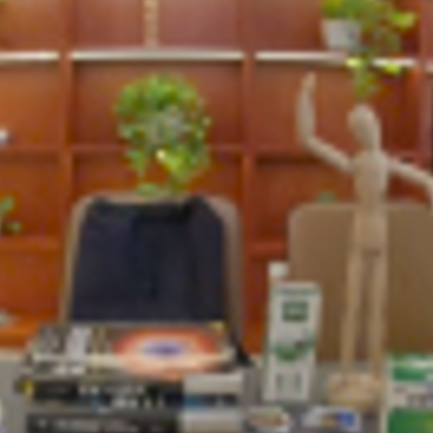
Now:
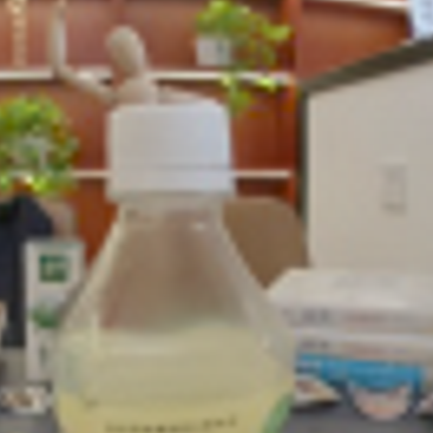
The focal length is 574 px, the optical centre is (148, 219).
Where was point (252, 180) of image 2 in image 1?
hidden
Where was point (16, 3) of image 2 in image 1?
out of view
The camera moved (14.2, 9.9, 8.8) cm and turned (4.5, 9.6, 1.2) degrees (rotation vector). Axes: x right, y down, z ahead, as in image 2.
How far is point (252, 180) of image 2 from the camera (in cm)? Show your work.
Match in image 1: hidden, so can't triangulate
Depth by eye ≈ 259.9 cm
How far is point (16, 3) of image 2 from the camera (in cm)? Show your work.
Match in image 1: out of view, so can't triangulate
Depth by eye ≈ 235.2 cm
